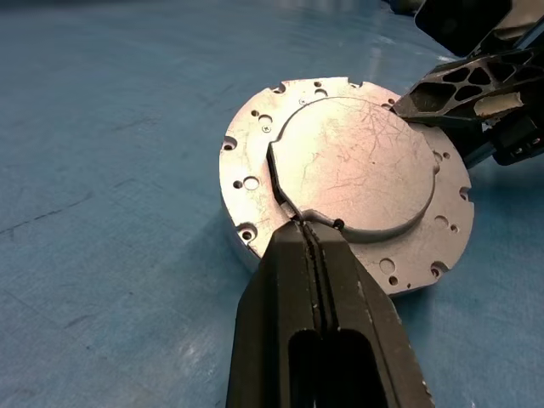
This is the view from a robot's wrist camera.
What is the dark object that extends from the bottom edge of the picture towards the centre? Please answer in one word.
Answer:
Gripper
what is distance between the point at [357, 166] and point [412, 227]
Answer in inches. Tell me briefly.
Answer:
~1.1 inches
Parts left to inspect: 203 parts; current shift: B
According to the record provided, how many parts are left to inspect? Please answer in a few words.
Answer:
203 parts
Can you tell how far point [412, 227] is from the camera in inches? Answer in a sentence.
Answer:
That's 4.7 inches.
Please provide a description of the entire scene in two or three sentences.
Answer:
A round, silver metal part with a raised, scratched central section and several holes around its rim rests on a blue, scuffed surface. A dark gripper finger extends from the bottom of the picture towards the part, and another black mechanical structure with cut-out openings reaches in from the upper right.
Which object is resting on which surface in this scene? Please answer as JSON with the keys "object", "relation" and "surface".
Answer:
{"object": "round silver metal part", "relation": "on", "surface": "blue surface"}
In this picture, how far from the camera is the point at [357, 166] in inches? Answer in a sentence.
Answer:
I'd estimate 4.7 inches.
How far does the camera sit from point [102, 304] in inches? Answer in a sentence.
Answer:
That's 4.5 inches.
